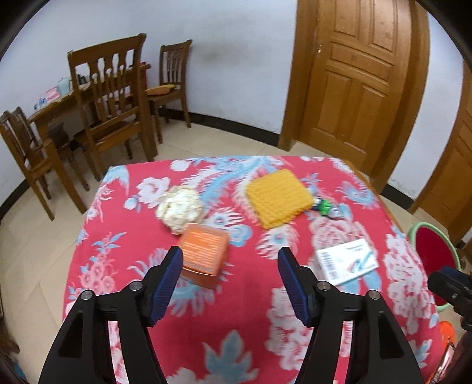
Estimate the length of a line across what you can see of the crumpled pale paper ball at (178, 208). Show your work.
Real span: about 5.4 cm
Opposite edges: (160, 220), (199, 196)
Span in pixels = sqrt((199 - 160)^2 + (220 - 196)^2) = 46 px
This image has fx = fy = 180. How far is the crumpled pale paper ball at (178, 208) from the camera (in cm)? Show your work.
Distance from the camera = focal length * real span / span in pixels = 180 * 5.4 / 46 = 21.1 cm
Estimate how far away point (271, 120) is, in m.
1.37
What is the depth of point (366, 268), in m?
0.17
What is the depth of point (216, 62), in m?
1.23
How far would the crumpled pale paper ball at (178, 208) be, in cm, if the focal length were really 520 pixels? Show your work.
Distance from the camera = focal length * real span / span in pixels = 520 * 5.4 / 46 = 61.0 cm
